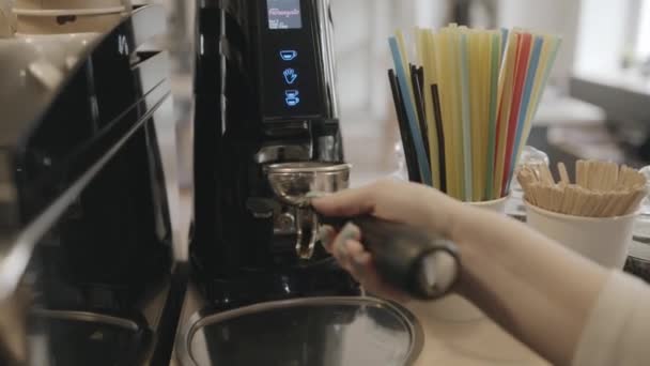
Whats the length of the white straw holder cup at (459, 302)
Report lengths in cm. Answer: 10.2 cm
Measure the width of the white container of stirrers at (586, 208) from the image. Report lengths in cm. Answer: 7.0 cm
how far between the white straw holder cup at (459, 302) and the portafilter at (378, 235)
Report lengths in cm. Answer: 20.0 cm
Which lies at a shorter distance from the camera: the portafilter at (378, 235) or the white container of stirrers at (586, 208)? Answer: the portafilter
